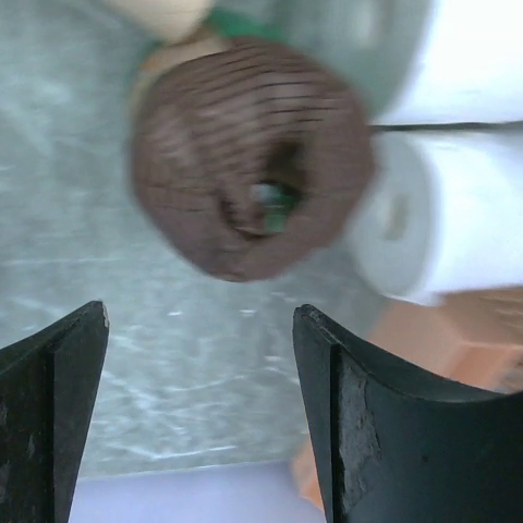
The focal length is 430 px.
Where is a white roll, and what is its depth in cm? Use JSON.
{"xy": [457, 213], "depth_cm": 24.2}
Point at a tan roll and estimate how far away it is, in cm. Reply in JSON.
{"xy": [171, 21], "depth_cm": 16.6}
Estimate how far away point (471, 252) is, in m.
0.251
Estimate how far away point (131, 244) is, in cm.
32.8
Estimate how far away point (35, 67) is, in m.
0.247
